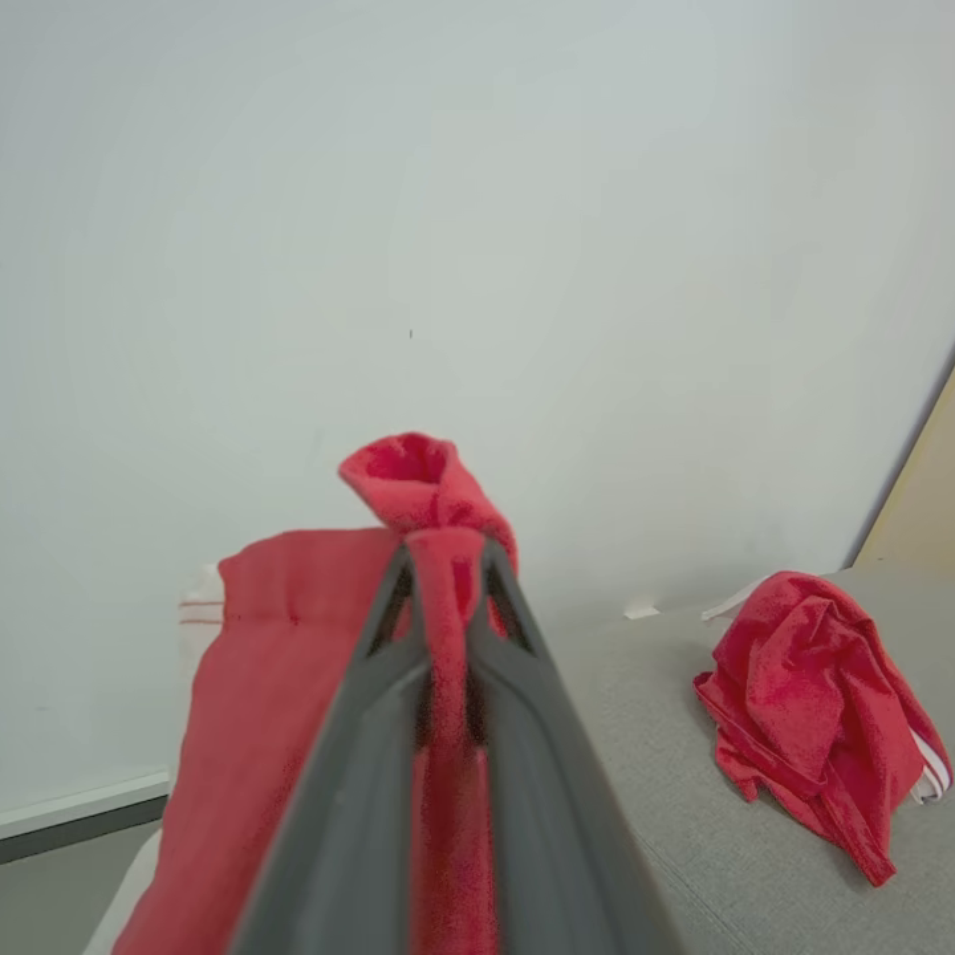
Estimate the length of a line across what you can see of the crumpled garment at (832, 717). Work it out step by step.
Actual size ≈ 14.8 cm
Endpoints: (776, 801), (882, 645)
Size in the image = √((882 − 776)² + (801 − 645)²) = 189 px
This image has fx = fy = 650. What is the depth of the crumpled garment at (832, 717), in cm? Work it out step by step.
Distance from the camera = focal length × actual size / size in the image = 650 × 14.8 / 189 = 50.9 cm
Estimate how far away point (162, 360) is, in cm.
54.3
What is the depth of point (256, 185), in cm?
53.0
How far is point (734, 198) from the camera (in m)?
0.832
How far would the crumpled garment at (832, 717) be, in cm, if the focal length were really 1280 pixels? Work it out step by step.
Distance from the camera = focal length × actual size / size in the image = 1280 × 14.8 / 189 = 100.2 cm
